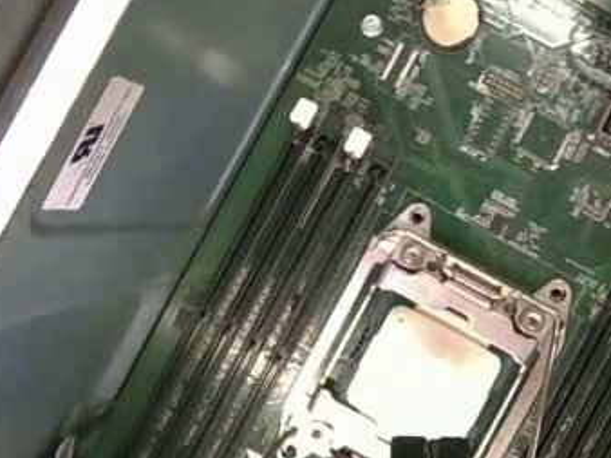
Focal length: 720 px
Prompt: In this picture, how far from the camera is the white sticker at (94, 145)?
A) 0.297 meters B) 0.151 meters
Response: B) 0.151 meters

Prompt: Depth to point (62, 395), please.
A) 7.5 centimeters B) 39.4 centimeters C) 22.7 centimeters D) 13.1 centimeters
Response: C) 22.7 centimeters

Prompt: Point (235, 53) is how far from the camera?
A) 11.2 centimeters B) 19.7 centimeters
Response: B) 19.7 centimeters

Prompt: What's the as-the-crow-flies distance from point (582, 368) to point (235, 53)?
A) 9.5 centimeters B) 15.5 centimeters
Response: B) 15.5 centimeters

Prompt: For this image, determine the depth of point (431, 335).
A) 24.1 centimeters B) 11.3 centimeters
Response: A) 24.1 centimeters

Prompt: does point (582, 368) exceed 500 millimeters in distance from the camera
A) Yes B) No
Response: B) No

